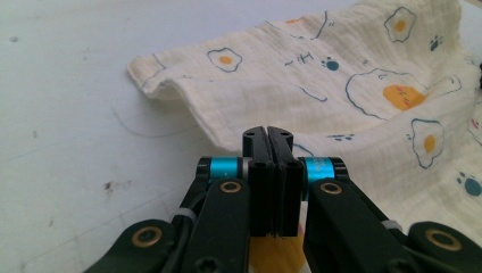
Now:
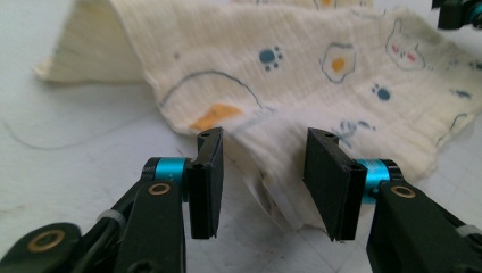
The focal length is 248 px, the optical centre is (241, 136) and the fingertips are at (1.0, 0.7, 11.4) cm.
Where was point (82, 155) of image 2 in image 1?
[173, 144]
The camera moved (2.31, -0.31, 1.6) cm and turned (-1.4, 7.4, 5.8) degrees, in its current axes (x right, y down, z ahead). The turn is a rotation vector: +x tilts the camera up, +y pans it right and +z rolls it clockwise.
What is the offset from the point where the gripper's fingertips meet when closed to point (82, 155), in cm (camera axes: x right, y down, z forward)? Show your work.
Match in image 1: (173, 144)
Lens distortion: small
Without the rotation = (173, 144) rotated by (1.4, -7.4, -5.8) degrees = (138, 147)
Disparity in x = 138 - 82 = 56 px
Pixels from centre = 138 - 241 = -103 px
Depth = (focal length × move right - pixels from centre × move ahead) / disparity = (248 × 2.31 - (-103) × 1.6) / 56 = (572.88 - (-164.8)) / 56 = 737.68 / 56 = 13.2 cm
Right of the camera = (x - centre x) × depth / focal length = (82 - 241) × 13.2 / 248 = -8.5 cm
Down from the camera = (y - centre y) × depth / focal length = (155 - 136) × 13.2 / 248 = 1.0 cm
Offset = (right, down, depth) - fingertips = (-8.5, 1.0, 13.2) - (1.0, 0.7, 11.4) = (-9.5, 0.3, 1.8) cm
Would the fingertips close on that exact spot? no
